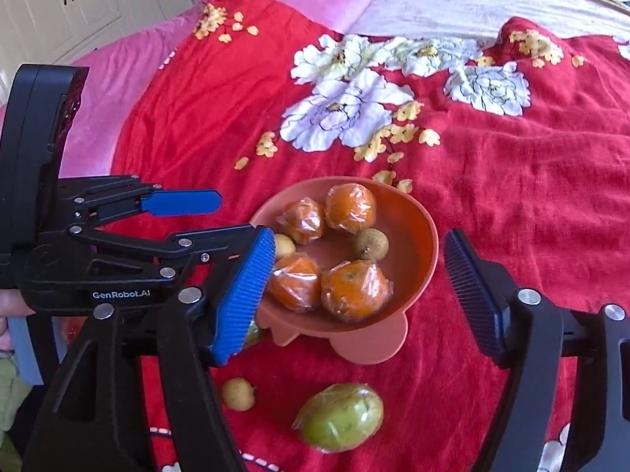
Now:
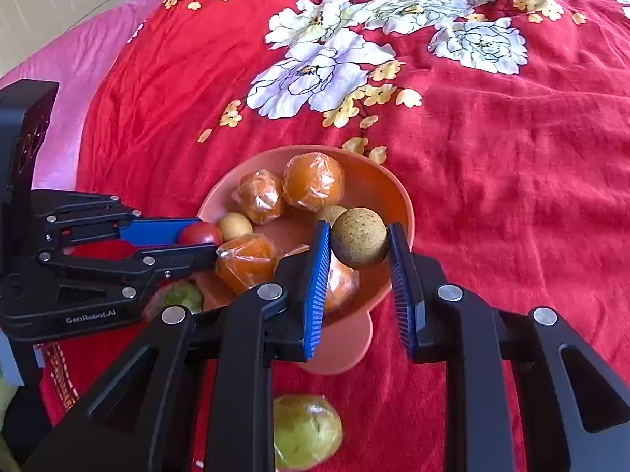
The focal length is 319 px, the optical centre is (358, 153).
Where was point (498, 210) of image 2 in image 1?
[505, 232]
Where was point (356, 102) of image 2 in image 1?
[383, 140]
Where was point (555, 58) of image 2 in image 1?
[555, 100]
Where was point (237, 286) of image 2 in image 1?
[289, 300]
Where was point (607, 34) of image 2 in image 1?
[602, 75]
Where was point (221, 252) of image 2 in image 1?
[274, 272]
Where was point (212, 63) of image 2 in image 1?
[242, 94]
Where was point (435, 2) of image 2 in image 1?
[448, 44]
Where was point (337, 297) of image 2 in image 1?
[377, 302]
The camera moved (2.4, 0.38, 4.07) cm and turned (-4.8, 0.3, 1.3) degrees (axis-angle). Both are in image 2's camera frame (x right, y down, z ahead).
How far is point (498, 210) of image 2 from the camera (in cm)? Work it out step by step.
In image 1: (505, 232)
Lens distortion: too large to triangulate
Depth by eye ≈ 17.1 cm
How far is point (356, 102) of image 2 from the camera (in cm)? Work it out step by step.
In image 1: (383, 140)
Lens distortion: small
With the camera's turn undone = (383, 140) rotated by (4.8, -0.3, -1.3) degrees = (381, 113)
Parallax in x = 381 - 356 = 25 px
Pixels from centre = 381 - 358 = 23 px
Depth = (focal length * move right - pixels from centre * move ahead) / parallax = (319 * 2.4 - 23 * 4.07) / 25 = (765.6 - 93.61) / 25 = 671.99 / 25 = 26.9 cm
